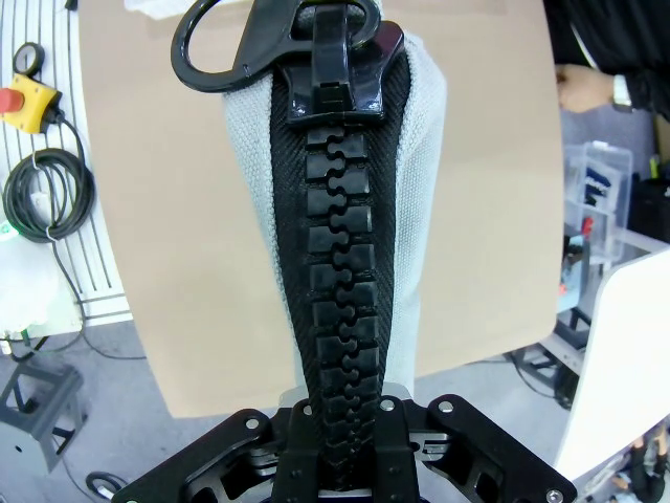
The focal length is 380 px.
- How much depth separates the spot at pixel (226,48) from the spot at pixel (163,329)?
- 0.3 feet.
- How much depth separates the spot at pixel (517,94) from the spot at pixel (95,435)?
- 3.3 feet.
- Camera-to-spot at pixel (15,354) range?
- 4.0 feet.
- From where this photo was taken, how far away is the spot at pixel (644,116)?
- 4.8 feet.
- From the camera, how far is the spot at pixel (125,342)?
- 4.4 feet.
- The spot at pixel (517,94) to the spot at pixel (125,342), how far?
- 5.0 feet.
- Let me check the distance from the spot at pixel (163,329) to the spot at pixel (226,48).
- 1.1 feet.
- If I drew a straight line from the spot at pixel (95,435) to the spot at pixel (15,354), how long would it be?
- 1.8 feet.
